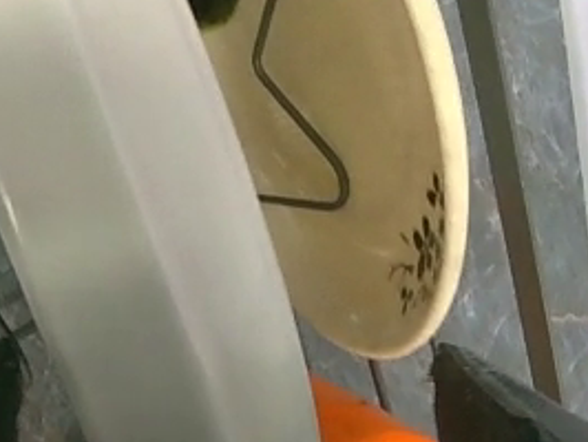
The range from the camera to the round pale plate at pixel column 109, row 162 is 3.4 inches.
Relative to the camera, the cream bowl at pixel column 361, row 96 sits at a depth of 7.4 inches.
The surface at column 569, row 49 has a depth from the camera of 16.2 inches.
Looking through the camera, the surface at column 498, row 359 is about 16.2 inches away.
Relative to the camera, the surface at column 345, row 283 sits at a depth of 8.7 inches.
